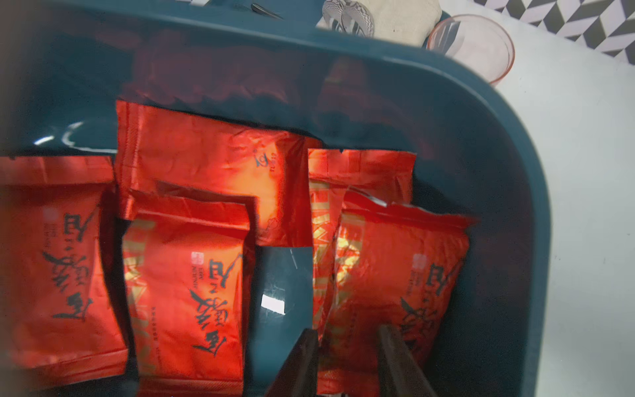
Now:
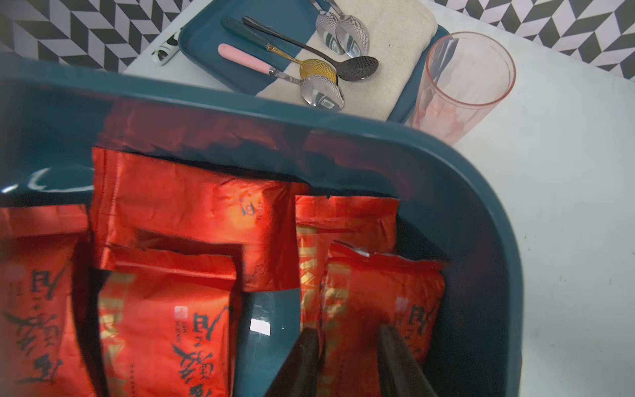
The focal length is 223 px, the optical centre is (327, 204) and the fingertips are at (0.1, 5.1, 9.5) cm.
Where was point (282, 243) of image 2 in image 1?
[295, 198]
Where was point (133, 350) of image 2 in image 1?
[154, 293]
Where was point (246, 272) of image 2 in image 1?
[259, 226]
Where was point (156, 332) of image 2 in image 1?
[174, 277]
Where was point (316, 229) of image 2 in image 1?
[328, 184]
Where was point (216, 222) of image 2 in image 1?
[230, 173]
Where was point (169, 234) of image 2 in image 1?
[187, 186]
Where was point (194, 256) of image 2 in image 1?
[209, 203]
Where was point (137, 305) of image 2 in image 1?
[157, 249]
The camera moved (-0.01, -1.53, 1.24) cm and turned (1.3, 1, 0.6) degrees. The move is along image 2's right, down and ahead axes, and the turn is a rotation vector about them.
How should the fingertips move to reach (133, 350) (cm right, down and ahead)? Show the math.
Match in image 1: (154, 293)
Lens distortion: small
Corrected for the turn = (154, 293) rotated by (-1.3, -1, -0.6) degrees = (147, 302)
Shift in y = 302 - 350 = -48 px
Pixels from centre = 302 - 204 = 98 px
Depth = (focal length * move down - pixels from centre * move ahead) / shift = (223 * (-1.53) - 98 * 1.24) / (-48) = (-341.19 - 121.52) / (-48) = -462.71 / (-48) = 9.6 cm
Right of the camera ≈ -8.5 cm
Down from the camera ≈ 5.9 cm
Offset = (right, down, depth) - fingertips = (-8.5, 5.9, 9.6) - (0.1, 5.1, 9.5) = (-8.6, 0.8, 0.1) cm
Between the fingers? no
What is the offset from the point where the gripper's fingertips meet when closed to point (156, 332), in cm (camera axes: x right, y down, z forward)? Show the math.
Match in image 1: (174, 277)
Lens distortion: small
Corrected for the turn = (174, 277) rotated by (-1.3, -1, -0.6) degrees = (168, 285)
Shift in y = 285 - 332 = -47 px
Pixels from centre = 285 - 204 = 81 px
Depth = (focal length * move down - pixels from centre * move ahead) / shift = (223 * (-1.53) - 81 * 1.24) / (-47) = (-341.19 - 100.44) / (-47) = -441.63 / (-47) = 9.4 cm
Right of the camera ≈ -7.3 cm
Down from the camera ≈ 5.1 cm
Offset = (right, down, depth) - fingertips = (-7.3, 5.1, 9.4) - (0.1, 5.1, 9.5) = (-7.4, 0.0, -0.1) cm
Between the fingers? no
